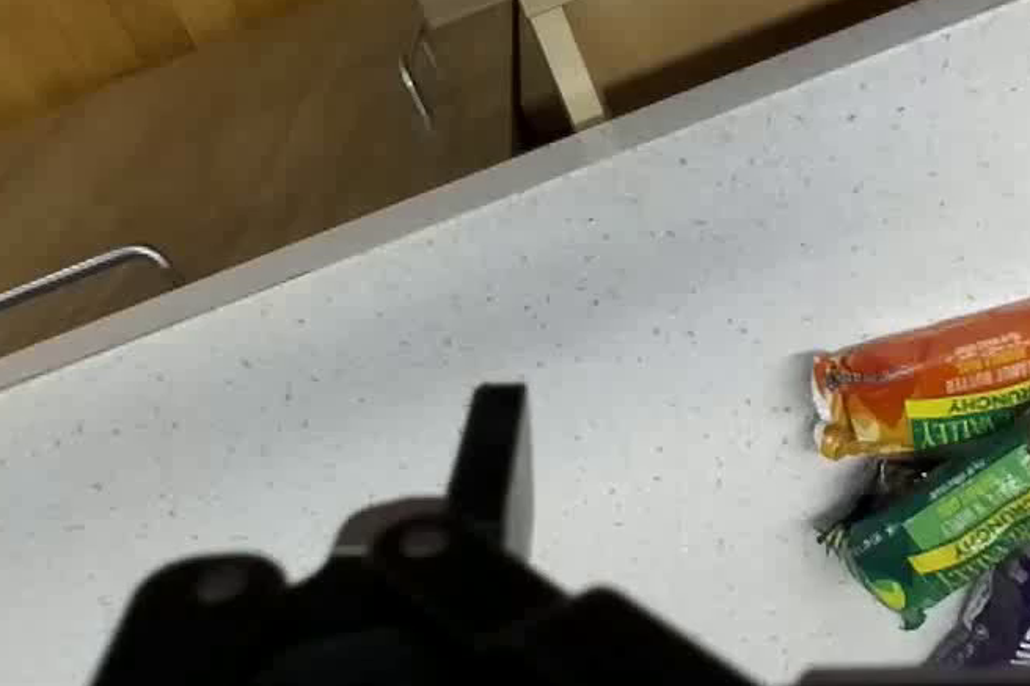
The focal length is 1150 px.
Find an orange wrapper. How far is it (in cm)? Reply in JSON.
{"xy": [930, 386], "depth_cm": 40.8}
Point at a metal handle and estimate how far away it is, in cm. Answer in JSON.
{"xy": [134, 253], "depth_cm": 51.1}
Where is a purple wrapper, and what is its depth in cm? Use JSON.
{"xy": [1021, 606], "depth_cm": 45.2}
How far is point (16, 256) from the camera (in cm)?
68.3
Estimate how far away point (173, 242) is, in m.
0.59
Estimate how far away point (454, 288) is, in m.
0.40
